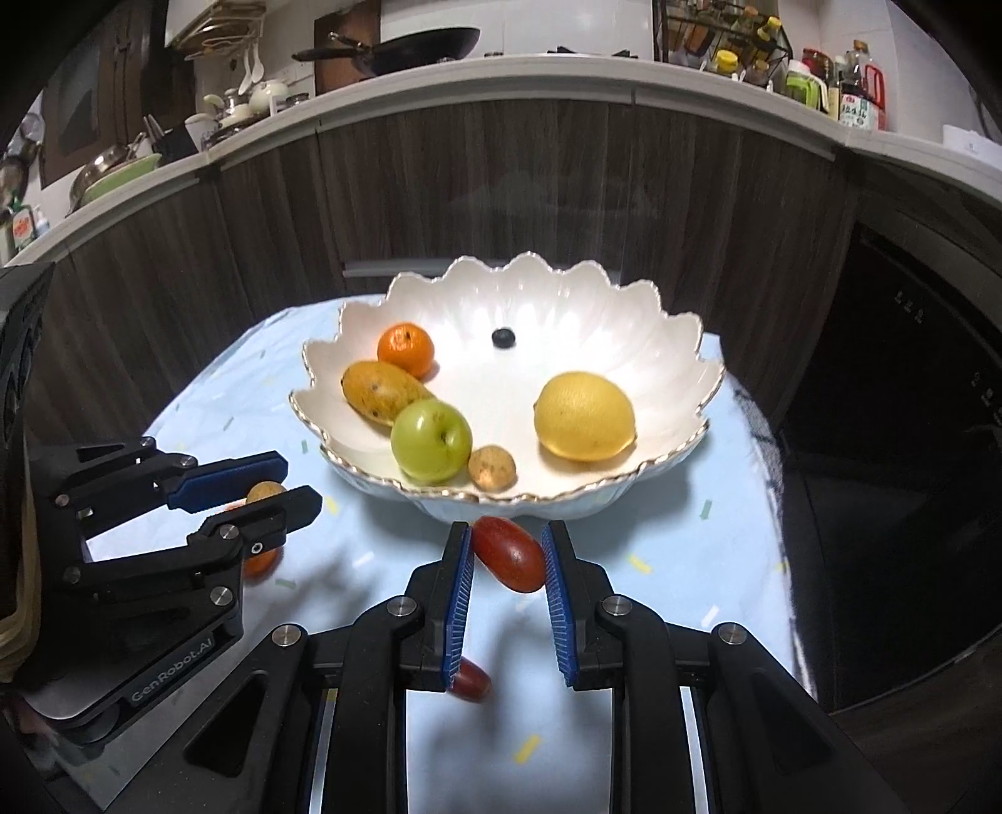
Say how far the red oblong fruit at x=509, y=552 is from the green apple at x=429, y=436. The vector from the red oblong fruit at x=509, y=552 to the green apple at x=429, y=436 has a length of 114mm.
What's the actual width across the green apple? The green apple has a width of 47mm.
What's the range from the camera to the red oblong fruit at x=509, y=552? The range from the camera to the red oblong fruit at x=509, y=552 is 107mm.
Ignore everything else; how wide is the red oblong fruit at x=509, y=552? The red oblong fruit at x=509, y=552 is roughly 16mm across.
